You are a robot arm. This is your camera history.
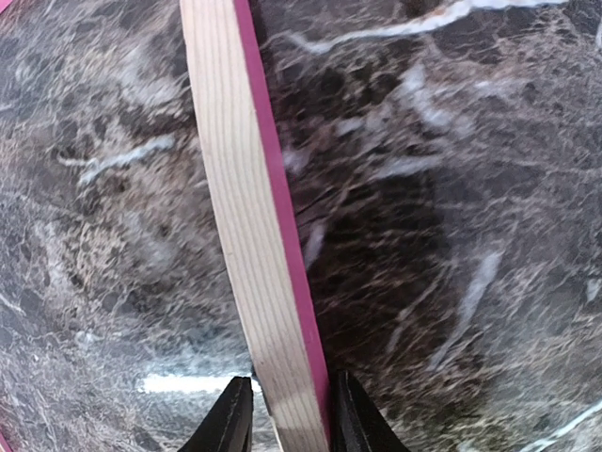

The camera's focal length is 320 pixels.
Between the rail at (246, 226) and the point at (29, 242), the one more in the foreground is the rail at (246, 226).
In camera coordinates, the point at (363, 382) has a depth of 9cm.
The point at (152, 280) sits 10cm from the camera.
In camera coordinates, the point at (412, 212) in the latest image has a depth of 9cm.
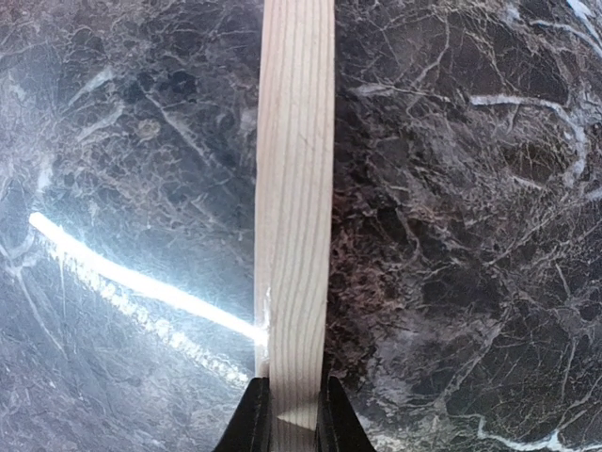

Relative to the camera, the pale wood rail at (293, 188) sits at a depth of 8cm.
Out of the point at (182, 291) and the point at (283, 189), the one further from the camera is the point at (182, 291).
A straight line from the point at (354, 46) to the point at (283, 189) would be 5cm long.
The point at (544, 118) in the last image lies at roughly 9cm from the camera.
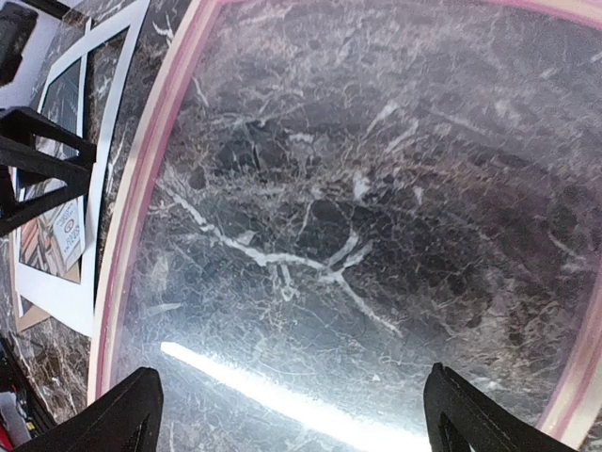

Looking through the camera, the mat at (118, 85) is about 29cm away.
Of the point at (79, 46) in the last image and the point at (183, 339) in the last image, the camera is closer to the point at (183, 339) in the last image.
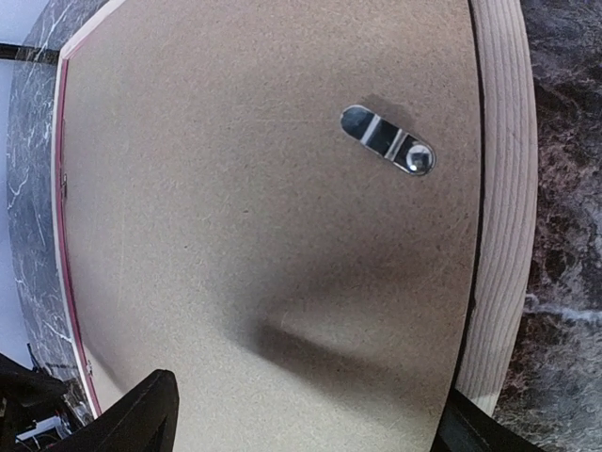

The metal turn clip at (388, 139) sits 9cm from the camera.
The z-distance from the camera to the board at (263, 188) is 11cm.
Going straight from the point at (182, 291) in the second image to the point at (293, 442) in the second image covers 6cm.
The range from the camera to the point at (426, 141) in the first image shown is 8cm.
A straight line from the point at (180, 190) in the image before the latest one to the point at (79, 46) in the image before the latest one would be 39cm long.
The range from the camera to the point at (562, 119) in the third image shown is 12cm.
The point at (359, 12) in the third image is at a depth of 17cm.
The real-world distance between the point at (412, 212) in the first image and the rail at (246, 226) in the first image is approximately 5cm.
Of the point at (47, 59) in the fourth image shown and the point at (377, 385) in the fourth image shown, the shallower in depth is the point at (377, 385) in the fourth image shown.
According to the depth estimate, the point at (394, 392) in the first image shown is 9cm from the camera.
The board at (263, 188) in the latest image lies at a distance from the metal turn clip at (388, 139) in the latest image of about 5cm.
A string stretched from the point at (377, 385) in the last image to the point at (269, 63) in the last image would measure 12cm.
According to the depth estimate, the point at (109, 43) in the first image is 10cm from the camera.
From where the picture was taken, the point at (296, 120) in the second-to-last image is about 19cm away.
